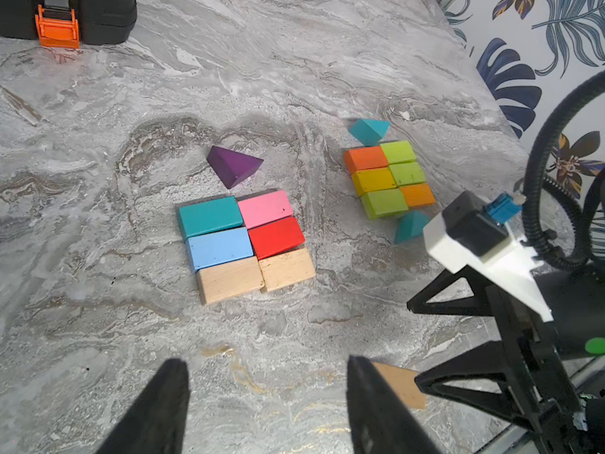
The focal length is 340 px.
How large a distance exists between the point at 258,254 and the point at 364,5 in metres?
0.533

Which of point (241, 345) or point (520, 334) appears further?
point (241, 345)

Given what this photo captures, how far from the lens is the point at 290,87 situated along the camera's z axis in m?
0.461

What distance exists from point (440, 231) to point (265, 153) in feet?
0.758

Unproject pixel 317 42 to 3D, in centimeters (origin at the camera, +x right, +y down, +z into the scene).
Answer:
(2.3, -27.7, 52.2)

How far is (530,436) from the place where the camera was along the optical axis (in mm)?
448

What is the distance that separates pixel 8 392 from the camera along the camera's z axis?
0.234m

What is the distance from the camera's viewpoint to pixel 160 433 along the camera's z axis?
75 millimetres

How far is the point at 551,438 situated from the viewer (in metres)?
0.442

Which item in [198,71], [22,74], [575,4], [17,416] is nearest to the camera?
[17,416]

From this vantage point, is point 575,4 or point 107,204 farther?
point 575,4

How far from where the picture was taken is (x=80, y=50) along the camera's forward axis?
331 millimetres

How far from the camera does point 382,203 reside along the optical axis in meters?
0.448

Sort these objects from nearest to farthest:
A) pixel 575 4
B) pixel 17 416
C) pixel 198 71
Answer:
pixel 17 416 → pixel 198 71 → pixel 575 4

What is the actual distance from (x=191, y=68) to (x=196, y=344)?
29.5 cm

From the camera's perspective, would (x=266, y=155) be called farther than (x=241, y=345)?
Yes

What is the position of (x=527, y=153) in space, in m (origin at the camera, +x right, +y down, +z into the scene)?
(0.455, -0.146, 0.738)

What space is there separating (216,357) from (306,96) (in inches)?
13.05

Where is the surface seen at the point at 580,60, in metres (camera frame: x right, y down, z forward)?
(0.501, -0.288, 0.646)

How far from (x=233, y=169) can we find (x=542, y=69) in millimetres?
678

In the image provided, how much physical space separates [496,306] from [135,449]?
26.3cm

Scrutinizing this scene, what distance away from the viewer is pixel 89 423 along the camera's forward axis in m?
0.252

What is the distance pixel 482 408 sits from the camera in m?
0.288
